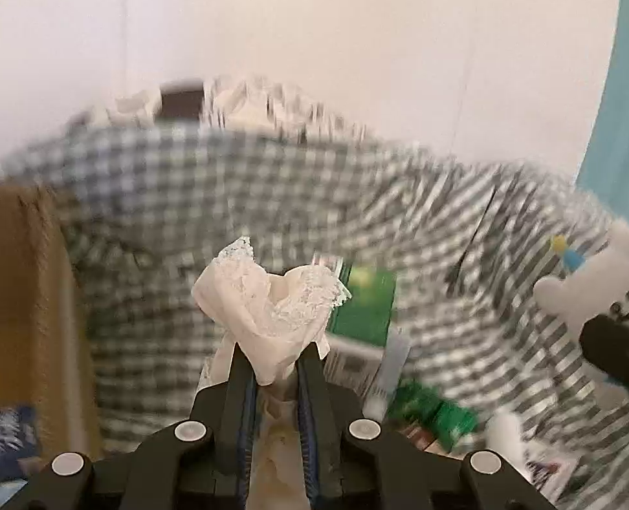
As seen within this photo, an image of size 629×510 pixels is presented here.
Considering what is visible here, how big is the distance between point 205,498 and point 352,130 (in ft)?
1.15

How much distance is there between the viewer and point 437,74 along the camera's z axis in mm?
429

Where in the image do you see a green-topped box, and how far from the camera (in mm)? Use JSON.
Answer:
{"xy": [364, 309], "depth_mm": 311}

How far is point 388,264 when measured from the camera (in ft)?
1.40

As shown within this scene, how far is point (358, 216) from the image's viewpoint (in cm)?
39.3

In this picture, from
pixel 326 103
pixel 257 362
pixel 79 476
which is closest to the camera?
pixel 79 476

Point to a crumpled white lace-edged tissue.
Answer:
[272,309]

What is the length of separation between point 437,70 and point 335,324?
12.95 inches

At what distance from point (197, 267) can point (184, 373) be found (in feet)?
0.36

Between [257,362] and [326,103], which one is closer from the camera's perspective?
[257,362]

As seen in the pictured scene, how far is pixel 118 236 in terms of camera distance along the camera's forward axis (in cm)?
32.4

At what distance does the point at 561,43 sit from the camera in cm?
44.8

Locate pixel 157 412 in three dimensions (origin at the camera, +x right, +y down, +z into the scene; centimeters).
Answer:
(-12.3, 12.7, 28.3)

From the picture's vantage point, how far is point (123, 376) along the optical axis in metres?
0.30

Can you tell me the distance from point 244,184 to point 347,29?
201 mm

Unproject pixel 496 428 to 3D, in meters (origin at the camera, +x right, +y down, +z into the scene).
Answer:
(0.159, 0.147, 0.294)

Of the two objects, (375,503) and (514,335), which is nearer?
(375,503)

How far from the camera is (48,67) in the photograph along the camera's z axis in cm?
29.1

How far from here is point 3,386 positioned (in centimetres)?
24.2
